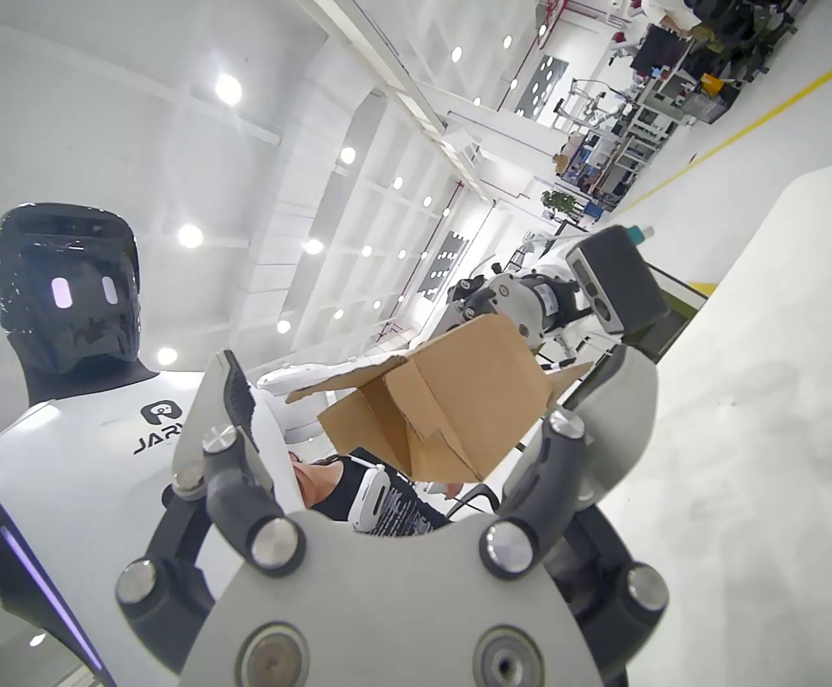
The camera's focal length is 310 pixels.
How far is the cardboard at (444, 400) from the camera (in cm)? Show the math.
Physical size ≈ 8.5 cm
Edge pixels: (422, 345), (477, 481)
Size in the image = √((477 - 422)² + (481 - 345)²) = 147 px
Depth = focal length · physical size / size in the image = 310 · 8.5 / 147 = 17.9 cm
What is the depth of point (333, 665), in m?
0.044
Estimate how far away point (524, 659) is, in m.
0.045
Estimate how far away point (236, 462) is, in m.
0.076
